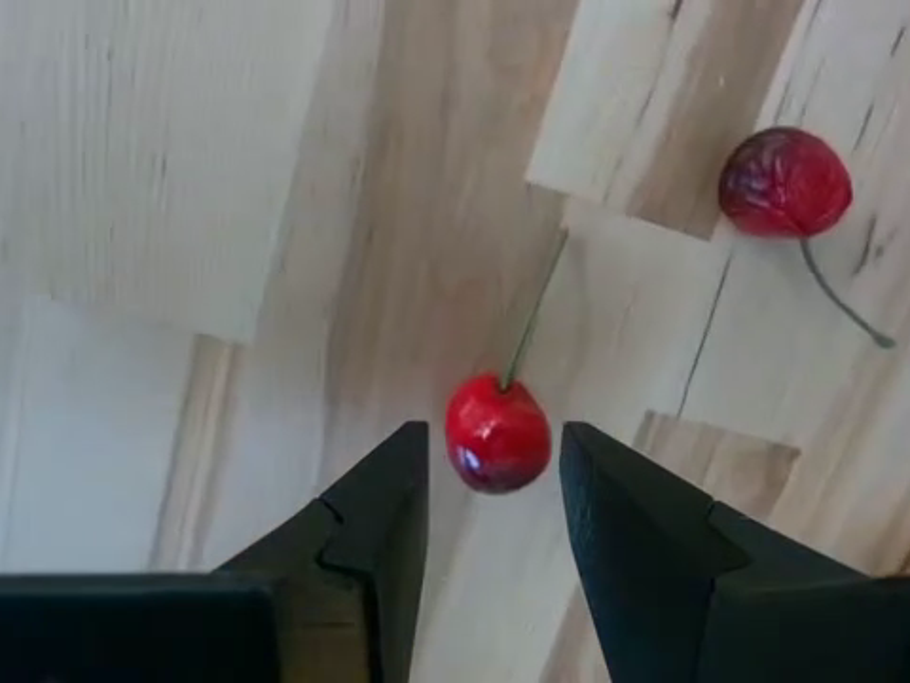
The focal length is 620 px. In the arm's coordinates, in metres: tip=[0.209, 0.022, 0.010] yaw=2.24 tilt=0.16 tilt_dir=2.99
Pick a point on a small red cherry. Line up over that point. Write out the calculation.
Small red cherry: pixel (497, 435)
Spot straight below the gripper: (503, 446)
Gap right in the image ~ -0.001 m
Gap up in the image ~ 0.002 m
Image right, in the arm's axes = (cos(yaw), sin(yaw)) = (cos(2.24), sin(2.24)) = (-0.620, 0.784)
Image up, in the arm's axes = (-sin(yaw), cos(yaw)) = (-0.784, -0.620)
Move = gap right * image right + gap up * image up = -0.001 * (-0.620, 0.784) + 0.002 * (-0.784, -0.620) = (-0.001, -0.002) m
Target = tip + move = (0.209, 0.022) + (-0.001, -0.002) = (0.208, 0.020) m
Length of the move = sqrt((-0.001)**2 + (-0.002)**2) = 0.002 m
Lined up already (within 0.02 m)? 0.002 < 0.02, so yes
